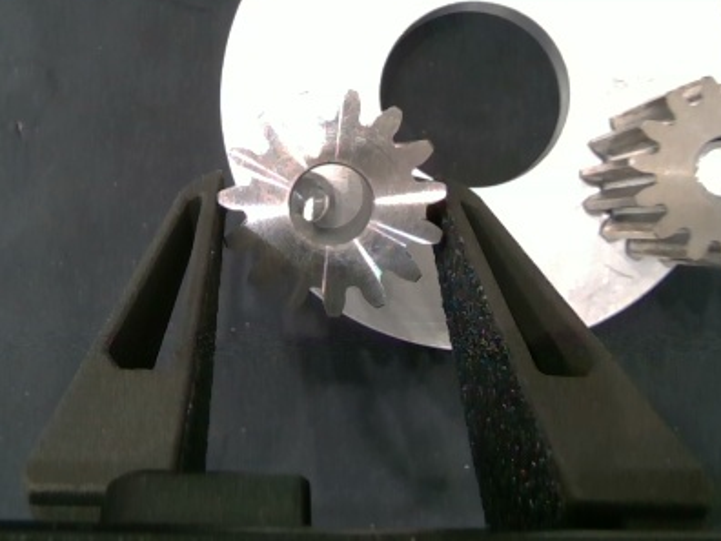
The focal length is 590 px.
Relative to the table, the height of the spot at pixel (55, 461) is 10.7 cm.
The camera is 17.2 cm above the table.
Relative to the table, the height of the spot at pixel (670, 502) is 10.5 cm.
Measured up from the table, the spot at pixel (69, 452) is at 10.6 cm.
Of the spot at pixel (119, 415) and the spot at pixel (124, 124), the spot at pixel (119, 415) is higher.
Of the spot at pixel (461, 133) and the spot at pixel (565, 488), the spot at pixel (565, 488) is higher.
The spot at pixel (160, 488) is 11.1 cm above the table.
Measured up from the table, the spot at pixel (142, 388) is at 10.0 cm.
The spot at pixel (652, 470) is 10.2 cm above the table.
